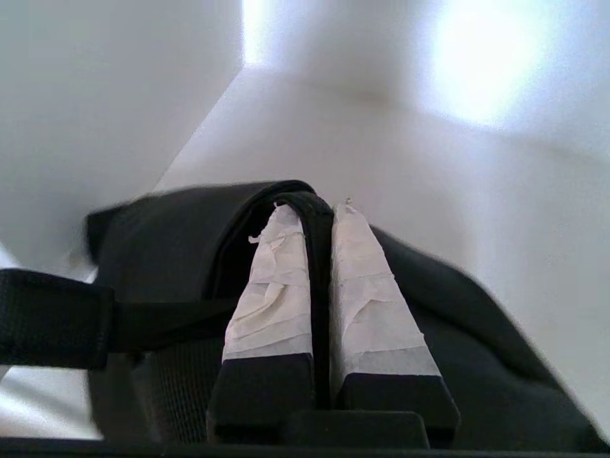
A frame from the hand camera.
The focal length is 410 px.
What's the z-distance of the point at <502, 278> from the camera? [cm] 47.8 centimeters
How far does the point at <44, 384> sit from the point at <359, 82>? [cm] 58.0 centimeters
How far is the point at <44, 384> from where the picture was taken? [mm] 365 millimeters
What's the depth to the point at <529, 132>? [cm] 63.3 centimeters
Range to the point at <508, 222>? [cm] 52.9 centimeters
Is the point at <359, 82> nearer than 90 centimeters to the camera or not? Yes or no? yes
